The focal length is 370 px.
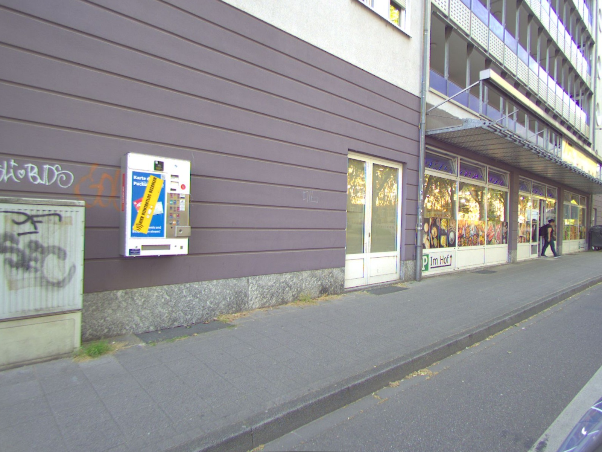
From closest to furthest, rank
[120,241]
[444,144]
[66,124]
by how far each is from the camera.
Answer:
[66,124]
[120,241]
[444,144]

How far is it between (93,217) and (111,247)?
1.13 ft

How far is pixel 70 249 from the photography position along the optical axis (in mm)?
3403

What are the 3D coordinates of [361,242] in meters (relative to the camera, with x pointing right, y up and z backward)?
(1.14, -0.29, -7.11)

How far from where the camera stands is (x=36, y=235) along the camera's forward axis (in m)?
3.22

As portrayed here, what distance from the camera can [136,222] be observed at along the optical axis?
3857 millimetres

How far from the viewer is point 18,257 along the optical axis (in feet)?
10.2

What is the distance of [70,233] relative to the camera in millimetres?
3408

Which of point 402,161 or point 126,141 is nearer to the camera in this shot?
point 126,141

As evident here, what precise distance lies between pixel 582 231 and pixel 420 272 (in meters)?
17.3

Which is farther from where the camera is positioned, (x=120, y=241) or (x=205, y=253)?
(x=205, y=253)

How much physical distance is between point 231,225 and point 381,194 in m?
3.64

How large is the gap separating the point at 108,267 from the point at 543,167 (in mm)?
13904

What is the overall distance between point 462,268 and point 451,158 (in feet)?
9.35

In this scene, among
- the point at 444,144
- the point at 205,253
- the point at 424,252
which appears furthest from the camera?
the point at 444,144

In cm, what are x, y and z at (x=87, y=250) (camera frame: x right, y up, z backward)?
(-215, -24, -378)

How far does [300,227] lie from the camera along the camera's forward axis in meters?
5.82

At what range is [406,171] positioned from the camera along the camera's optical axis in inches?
311

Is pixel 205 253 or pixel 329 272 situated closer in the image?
pixel 205 253

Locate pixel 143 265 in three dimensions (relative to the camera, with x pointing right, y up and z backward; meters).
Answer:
(-1.74, -0.42, -4.16)

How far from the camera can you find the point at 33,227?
321 centimetres

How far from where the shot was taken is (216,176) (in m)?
4.79

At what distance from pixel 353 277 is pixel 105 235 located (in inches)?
169
